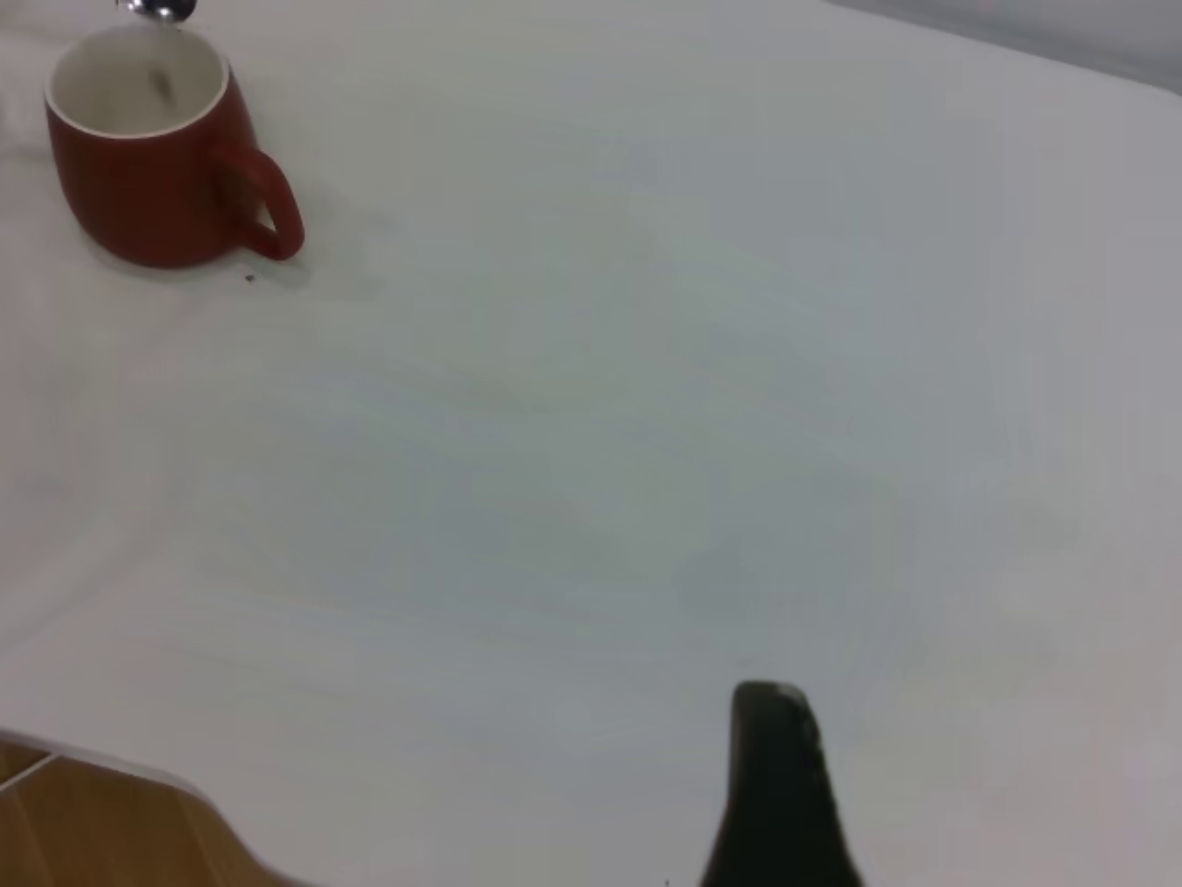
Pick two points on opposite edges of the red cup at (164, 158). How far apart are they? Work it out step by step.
Actual span ≈ 9.5 cm
Opposite edges: (70, 206), (248, 117)
Span in the image = sqrt((248 - 70)^2 + (206 - 117)^2) = 199 px
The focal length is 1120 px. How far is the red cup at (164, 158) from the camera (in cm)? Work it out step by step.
Distance from the camera = focal length * actual span / span in the image = 1120 * 9.5 / 199 = 53.5 cm
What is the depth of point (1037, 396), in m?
0.58
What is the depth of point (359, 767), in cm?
45.2
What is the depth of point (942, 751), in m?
0.48
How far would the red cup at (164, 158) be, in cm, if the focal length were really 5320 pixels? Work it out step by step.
Distance from the camera = focal length * actual span / span in the image = 5320 * 9.5 / 199 = 254.0 cm
